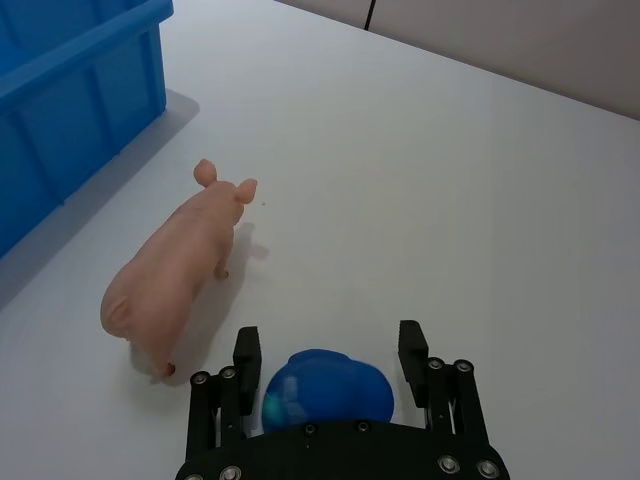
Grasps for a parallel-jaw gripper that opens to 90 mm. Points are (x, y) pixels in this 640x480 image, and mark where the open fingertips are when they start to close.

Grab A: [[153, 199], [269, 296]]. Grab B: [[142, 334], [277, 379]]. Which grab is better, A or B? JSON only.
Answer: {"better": "A", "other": "finger_hits_object"}

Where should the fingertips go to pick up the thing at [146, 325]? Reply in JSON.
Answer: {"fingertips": [[130, 255], [250, 289]]}

